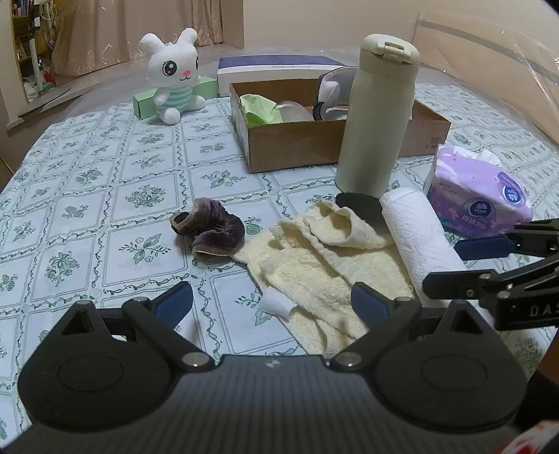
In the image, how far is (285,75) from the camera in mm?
541

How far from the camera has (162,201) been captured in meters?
0.279

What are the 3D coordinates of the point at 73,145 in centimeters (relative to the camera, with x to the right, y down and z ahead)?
(-40.6, -15.4, 40.1)

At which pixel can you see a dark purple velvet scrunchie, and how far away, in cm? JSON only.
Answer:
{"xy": [208, 232], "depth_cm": 20.9}

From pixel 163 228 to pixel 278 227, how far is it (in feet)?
0.390

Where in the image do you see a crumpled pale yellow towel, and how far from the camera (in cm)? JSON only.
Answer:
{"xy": [325, 265], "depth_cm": 20.0}

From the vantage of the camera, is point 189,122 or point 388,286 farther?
point 189,122

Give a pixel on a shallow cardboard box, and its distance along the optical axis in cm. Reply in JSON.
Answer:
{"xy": [299, 143], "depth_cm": 30.5}

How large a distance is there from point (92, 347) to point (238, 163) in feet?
1.008

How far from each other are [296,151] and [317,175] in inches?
1.60

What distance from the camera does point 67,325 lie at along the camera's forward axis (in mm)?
60

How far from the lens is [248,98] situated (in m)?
0.374

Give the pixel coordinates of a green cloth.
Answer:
(260, 109)

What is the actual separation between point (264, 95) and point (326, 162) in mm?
215

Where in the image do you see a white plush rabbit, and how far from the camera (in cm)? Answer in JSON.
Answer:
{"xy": [172, 75], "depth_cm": 39.1}

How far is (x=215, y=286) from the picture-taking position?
0.203 meters

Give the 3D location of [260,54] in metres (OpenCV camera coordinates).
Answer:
(-0.054, -0.734, 0.976)

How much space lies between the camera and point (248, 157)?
0.308m

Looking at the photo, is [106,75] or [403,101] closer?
[403,101]

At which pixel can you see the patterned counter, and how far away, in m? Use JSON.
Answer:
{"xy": [147, 196], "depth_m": 0.286}

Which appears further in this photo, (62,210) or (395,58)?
(62,210)

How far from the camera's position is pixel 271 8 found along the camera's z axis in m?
1.037

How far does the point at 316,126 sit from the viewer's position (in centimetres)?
29.2
